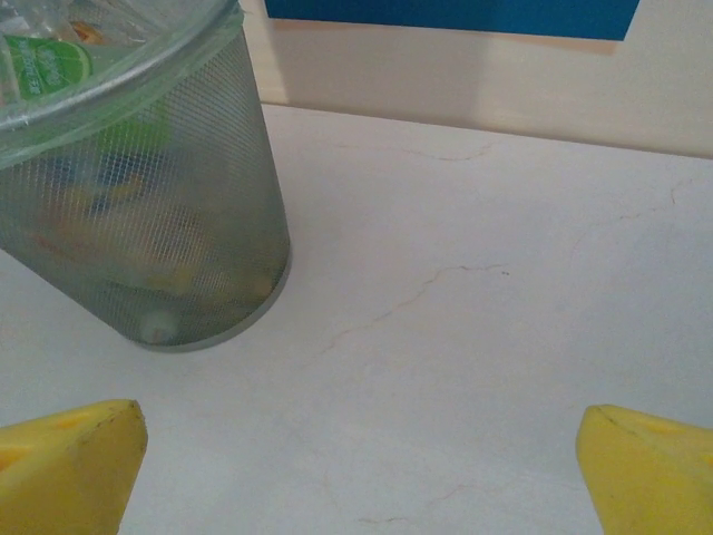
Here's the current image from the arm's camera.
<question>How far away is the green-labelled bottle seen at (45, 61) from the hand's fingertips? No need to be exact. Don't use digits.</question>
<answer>Two hundred fifty-one millimetres</answer>
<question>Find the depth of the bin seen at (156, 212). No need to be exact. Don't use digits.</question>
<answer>Two hundred eighty millimetres</answer>
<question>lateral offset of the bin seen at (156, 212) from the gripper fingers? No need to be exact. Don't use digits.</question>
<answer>One hundred thirty millimetres to the left</answer>
